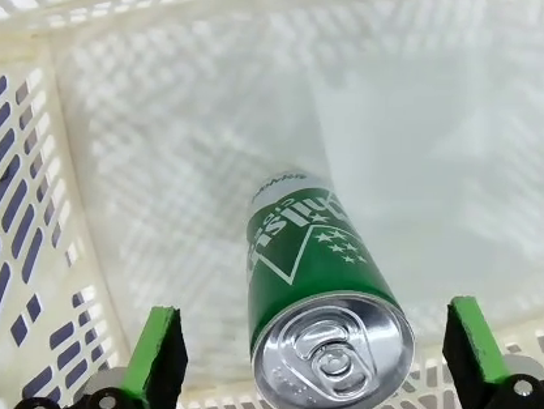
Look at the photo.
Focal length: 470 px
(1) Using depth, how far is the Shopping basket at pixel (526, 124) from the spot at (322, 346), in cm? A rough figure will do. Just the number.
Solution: 20
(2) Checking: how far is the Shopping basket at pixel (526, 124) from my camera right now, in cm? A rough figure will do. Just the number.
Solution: 25
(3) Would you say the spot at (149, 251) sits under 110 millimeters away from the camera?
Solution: no
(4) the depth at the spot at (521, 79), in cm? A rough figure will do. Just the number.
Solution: 24
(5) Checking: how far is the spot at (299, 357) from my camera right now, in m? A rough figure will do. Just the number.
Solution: 0.14
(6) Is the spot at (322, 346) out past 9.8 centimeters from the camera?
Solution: yes
